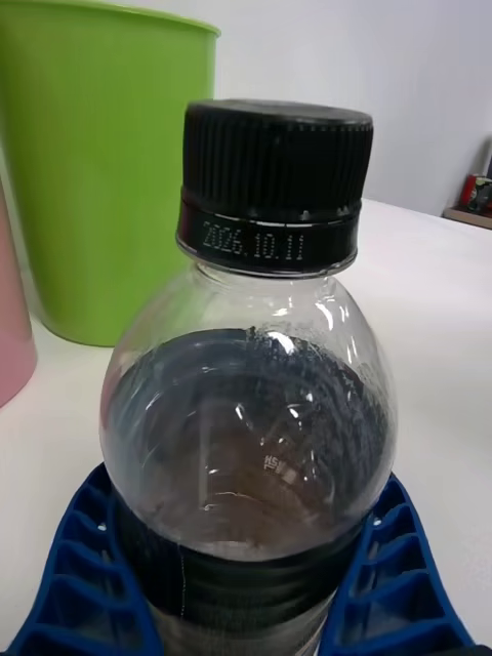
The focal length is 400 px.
* **the spot at (x=424, y=246) distance to camera:** 59.7 centimetres
* **the spot at (x=42, y=16) distance from viewpoint:** 21.0 centimetres
* **the spot at (x=403, y=118) camera distance:** 87.5 centimetres
* **depth of the spot at (x=407, y=32):** 75.0 centimetres
